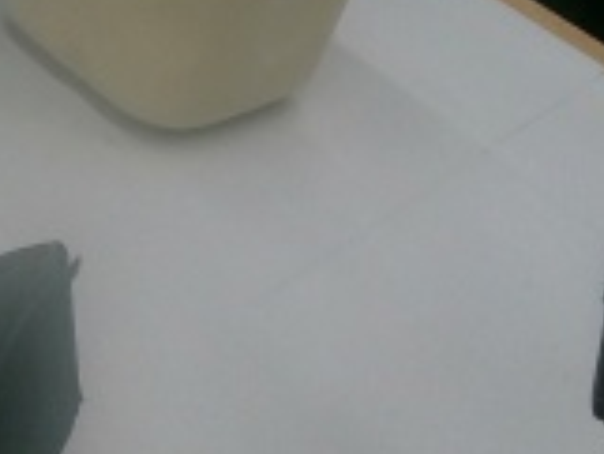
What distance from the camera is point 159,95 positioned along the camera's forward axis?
0.217 metres

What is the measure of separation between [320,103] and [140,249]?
10.8 centimetres

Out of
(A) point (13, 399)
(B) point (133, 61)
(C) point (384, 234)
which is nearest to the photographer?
(A) point (13, 399)

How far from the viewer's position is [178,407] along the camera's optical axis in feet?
0.541

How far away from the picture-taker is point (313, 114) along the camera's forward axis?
27.4 centimetres

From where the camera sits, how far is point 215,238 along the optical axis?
0.687ft

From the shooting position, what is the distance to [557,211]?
285mm

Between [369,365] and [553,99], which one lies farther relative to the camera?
[553,99]

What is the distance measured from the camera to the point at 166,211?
8.27 inches

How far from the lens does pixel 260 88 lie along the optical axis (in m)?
0.238

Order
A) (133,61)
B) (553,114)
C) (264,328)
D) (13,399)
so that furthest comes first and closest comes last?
(553,114) > (133,61) > (264,328) > (13,399)

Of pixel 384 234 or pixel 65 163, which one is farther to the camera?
pixel 384 234

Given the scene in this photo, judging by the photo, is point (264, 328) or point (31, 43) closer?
point (264, 328)

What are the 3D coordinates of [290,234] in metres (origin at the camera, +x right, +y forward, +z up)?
(-0.003, 0.222, -0.002)

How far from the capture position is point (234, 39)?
21.3 centimetres

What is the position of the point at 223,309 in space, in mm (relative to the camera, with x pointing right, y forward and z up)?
(-19, 191, -20)

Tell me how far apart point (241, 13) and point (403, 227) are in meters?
0.078

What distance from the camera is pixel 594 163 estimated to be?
0.324 meters

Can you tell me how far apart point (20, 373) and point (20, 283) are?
0.038ft

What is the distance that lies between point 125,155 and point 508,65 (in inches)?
8.23

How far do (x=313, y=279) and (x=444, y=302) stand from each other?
39 millimetres

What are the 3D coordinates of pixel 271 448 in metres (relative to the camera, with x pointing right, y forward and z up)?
(-0.006, 0.166, -0.046)

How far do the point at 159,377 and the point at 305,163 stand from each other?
0.332 ft
